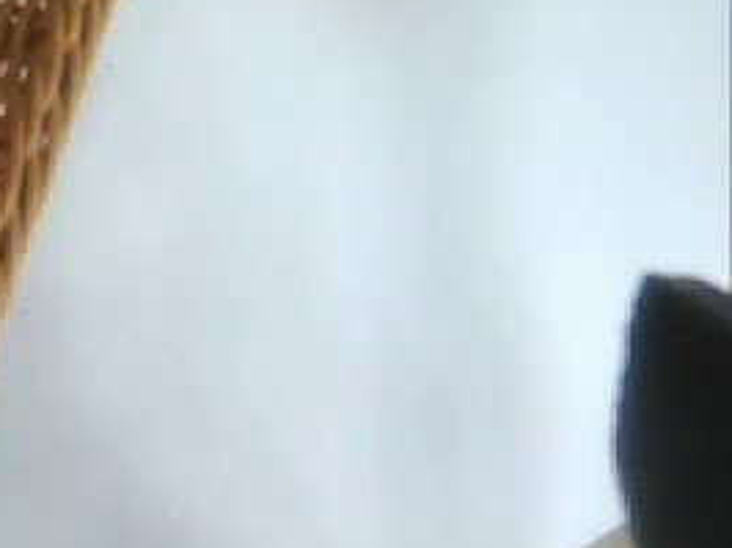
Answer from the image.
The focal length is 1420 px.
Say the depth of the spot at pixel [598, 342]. About 73 centimeters.
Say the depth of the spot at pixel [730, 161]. About 83 centimeters.
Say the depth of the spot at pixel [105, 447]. About 46 centimeters.
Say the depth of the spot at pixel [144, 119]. About 45 centimeters.
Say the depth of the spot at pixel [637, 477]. About 13 centimeters.
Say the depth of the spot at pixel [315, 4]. About 52 centimeters.
